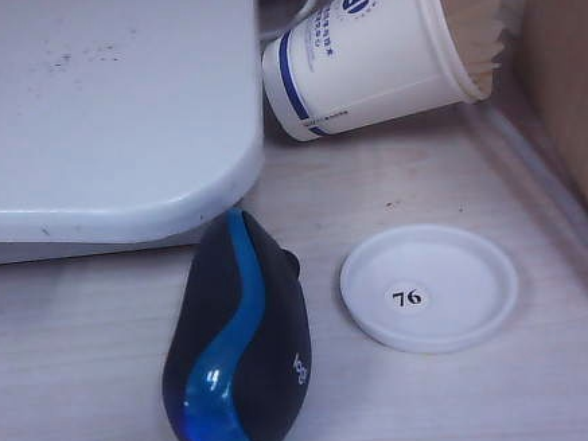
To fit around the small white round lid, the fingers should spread 0.068 m.
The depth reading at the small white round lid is 0.251 m.
